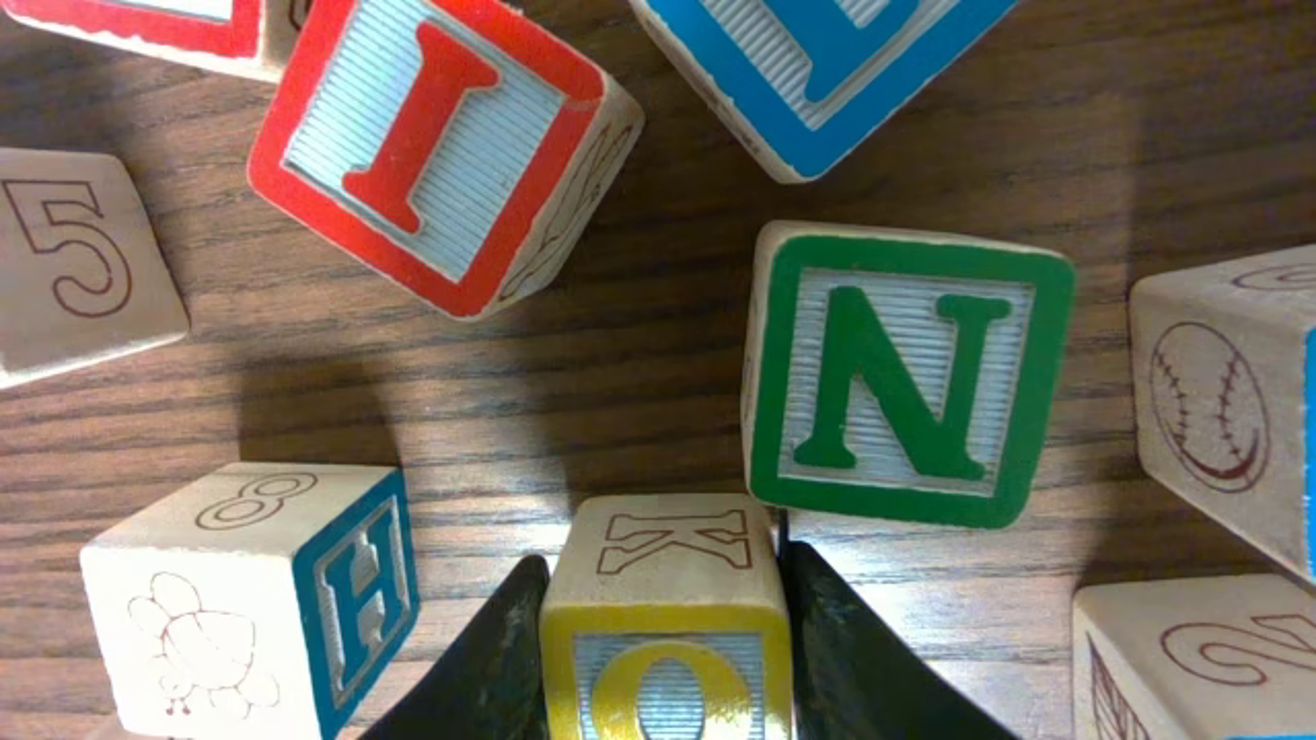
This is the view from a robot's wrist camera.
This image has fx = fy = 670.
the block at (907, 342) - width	3 centimetres
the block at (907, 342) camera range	7 centimetres
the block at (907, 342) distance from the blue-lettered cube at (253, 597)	8 centimetres
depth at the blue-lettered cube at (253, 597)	8 centimetres
